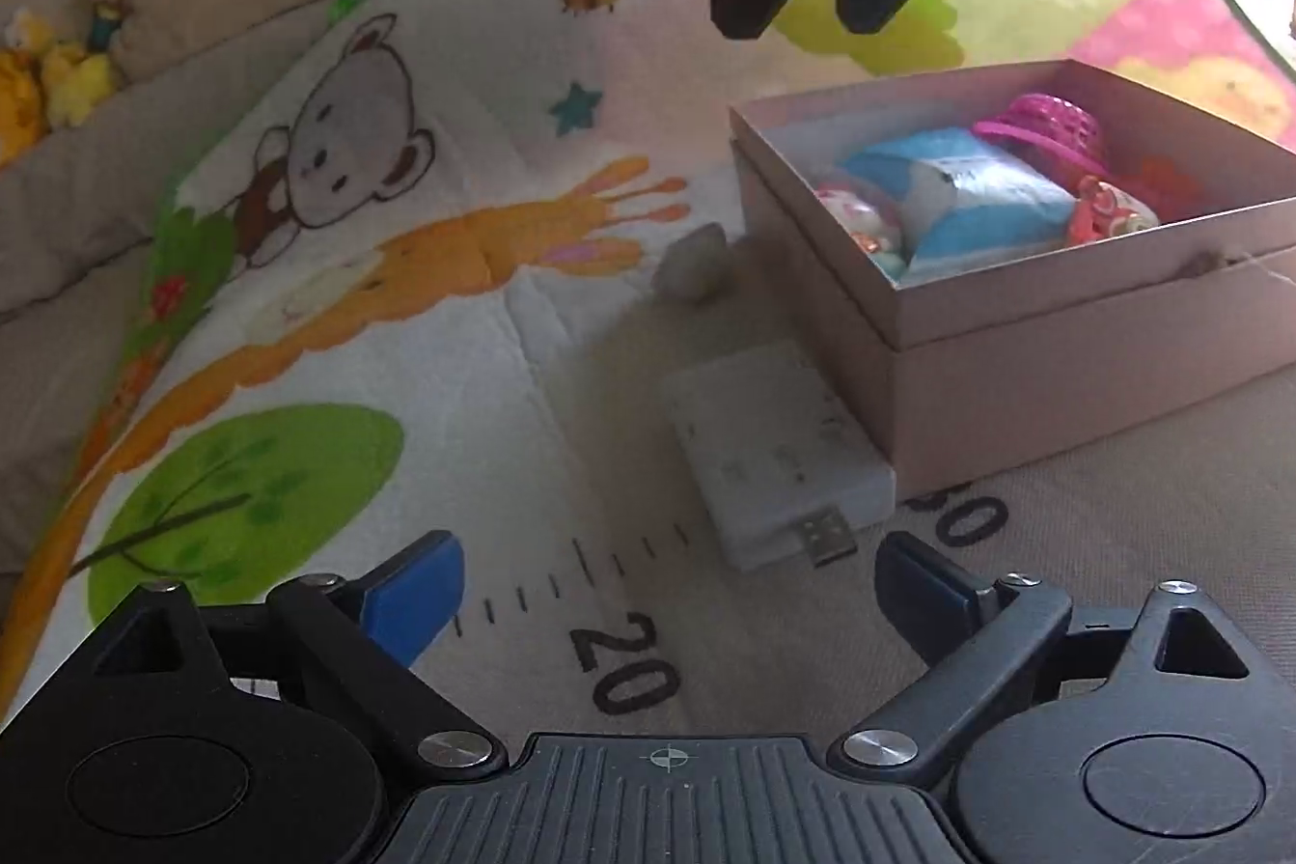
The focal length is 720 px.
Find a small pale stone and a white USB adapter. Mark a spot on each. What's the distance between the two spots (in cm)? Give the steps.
Small pale stone: pixel (691, 273), depth ≈ 30.9 cm
White USB adapter: pixel (776, 457), depth ≈ 20.0 cm
Offset across the image ≈ 6.8 cm
Depth offset = 30.9 - 20.0 = 10.9 cm
Distance = √(offset across the image² + depth offset²) = √(6.8² + 10.9²) = 12.8 cm
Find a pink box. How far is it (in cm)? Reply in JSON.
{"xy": [1089, 346], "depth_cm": 17.5}
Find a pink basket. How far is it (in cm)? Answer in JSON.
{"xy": [1046, 128], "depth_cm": 28.3}
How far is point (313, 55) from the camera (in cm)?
65.1
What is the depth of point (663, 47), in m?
0.508
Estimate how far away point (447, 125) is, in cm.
57.1
